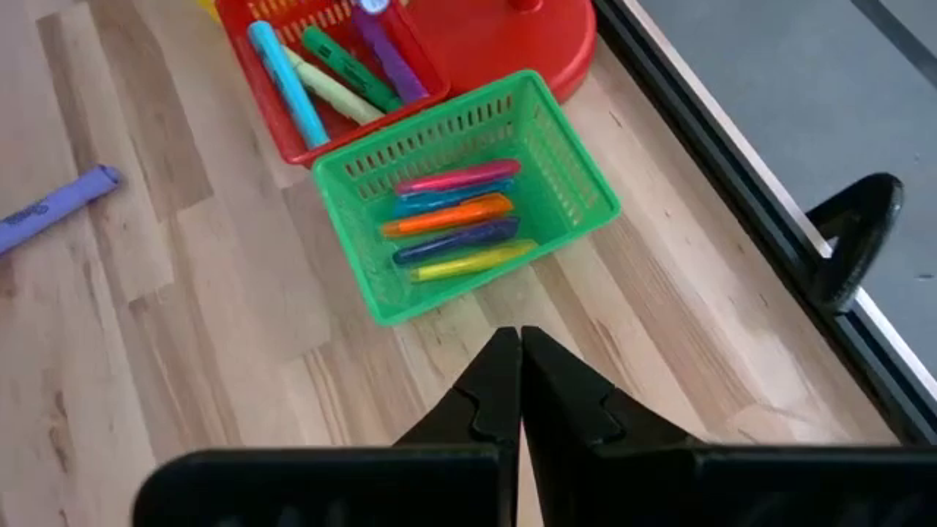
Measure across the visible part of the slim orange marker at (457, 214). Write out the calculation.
True size: about 8.9 cm
Endpoints: (383, 235), (510, 200)
Size in the image = sqrt((510 - 383)^2 + (235 - 200)^2) = 132 px
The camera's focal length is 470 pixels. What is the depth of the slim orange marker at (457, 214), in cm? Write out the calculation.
Distance from the camera = focal length * true size / size in the image = 470 * 8.9 / 132 = 31.7 cm
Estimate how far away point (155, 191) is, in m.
0.34
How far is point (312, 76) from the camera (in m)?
0.35
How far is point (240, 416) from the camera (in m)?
0.30
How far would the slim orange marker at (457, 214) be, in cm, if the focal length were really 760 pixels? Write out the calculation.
Distance from the camera = focal length * true size / size in the image = 760 * 8.9 / 132 = 51.2 cm
